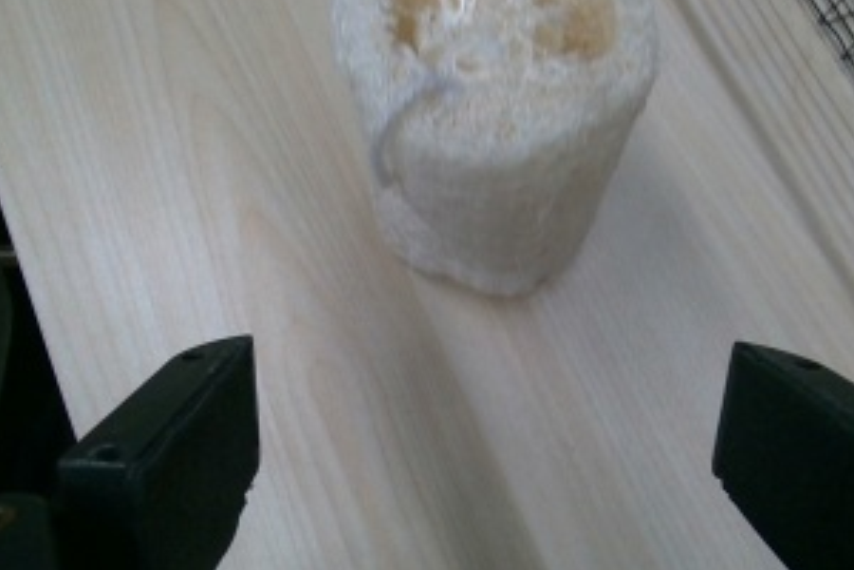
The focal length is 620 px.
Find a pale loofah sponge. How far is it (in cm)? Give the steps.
Position in the image: (499, 69)
Edges: (368, 139), (624, 139)
Span in the image = 624 - 368 = 256 px
Actual span ≈ 4.7 cm
Distance from the camera = focal length · actual span / span in the image = 620 · 4.7 / 256 = 11.4 cm
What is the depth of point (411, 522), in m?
0.169
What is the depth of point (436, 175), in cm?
10.7
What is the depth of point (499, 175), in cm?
10.4
